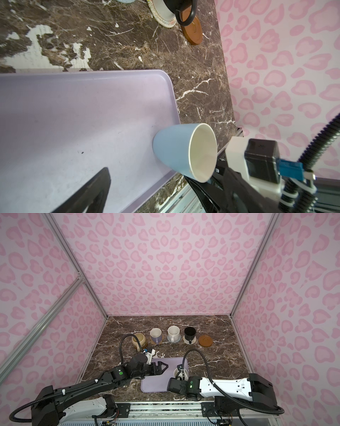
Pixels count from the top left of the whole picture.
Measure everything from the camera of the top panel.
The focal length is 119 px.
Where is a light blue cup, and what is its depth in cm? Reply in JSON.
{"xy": [176, 149], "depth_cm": 18.8}
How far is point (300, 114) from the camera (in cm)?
47.5
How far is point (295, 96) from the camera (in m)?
0.478
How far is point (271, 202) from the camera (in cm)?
15.0
